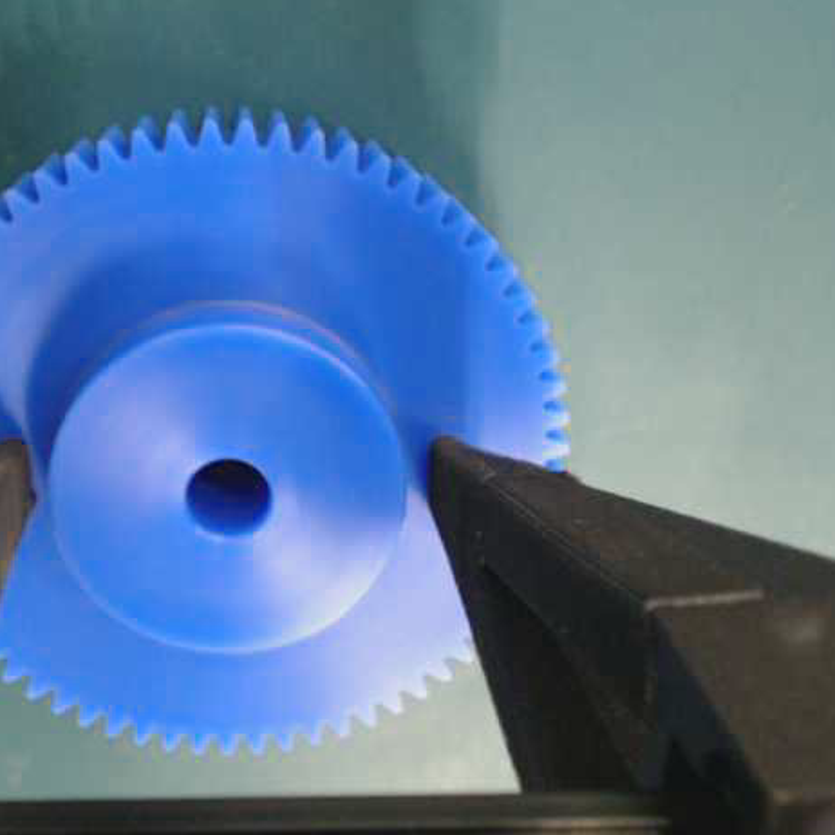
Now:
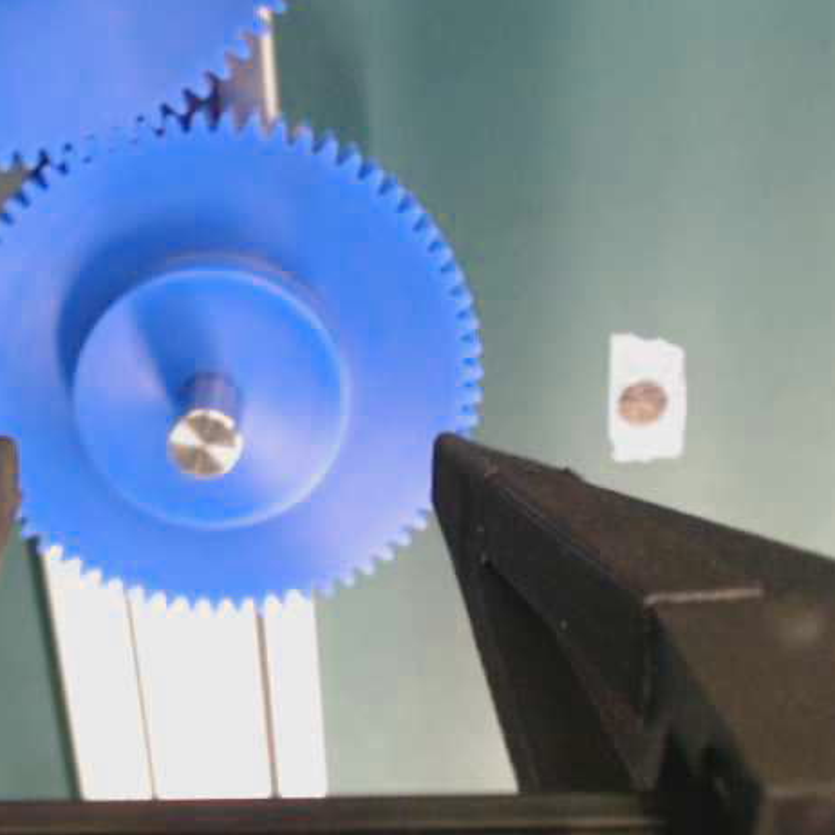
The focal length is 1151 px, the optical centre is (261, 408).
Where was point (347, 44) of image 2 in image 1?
out of view
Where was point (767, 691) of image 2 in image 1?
on the gripper
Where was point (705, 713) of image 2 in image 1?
on the gripper
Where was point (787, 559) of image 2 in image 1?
on the gripper
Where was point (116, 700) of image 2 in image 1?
out of view
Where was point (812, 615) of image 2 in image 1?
on the gripper
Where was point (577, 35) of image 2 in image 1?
out of view
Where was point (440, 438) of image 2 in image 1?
on the gripper
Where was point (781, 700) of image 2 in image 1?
on the gripper
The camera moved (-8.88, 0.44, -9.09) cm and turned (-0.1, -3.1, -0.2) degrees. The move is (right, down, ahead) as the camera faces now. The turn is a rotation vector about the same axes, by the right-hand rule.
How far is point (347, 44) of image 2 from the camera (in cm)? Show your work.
Same point in image 1: out of view, so can't triangulate
Depth by eye ~ 25.1 cm
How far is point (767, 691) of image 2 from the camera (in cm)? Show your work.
Same point in image 1: it moves with the camera, so can't triangulate
Depth by eye ~ 8.8 cm
